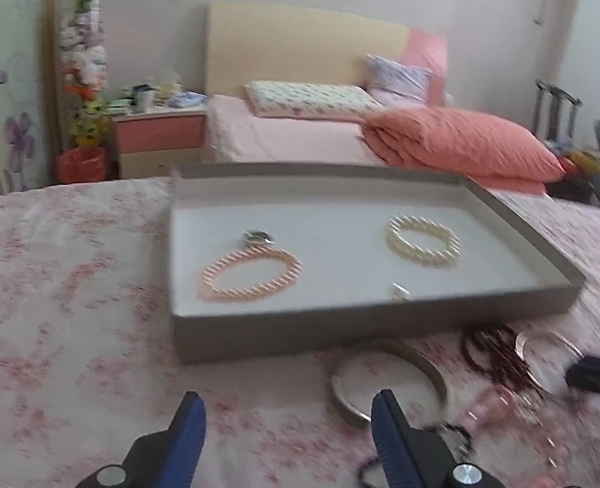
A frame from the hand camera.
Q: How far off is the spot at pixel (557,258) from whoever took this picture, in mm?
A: Close to 302 mm.
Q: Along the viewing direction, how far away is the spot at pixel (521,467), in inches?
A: About 6.2 in.
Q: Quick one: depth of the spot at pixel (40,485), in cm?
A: Depth: 11.9 cm.
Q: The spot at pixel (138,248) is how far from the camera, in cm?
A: The spot at pixel (138,248) sits about 28.3 cm away.
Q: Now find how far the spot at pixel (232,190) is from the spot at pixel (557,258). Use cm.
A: Roughly 30.7 cm in a straight line.
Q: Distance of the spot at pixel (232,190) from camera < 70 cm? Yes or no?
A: Yes.
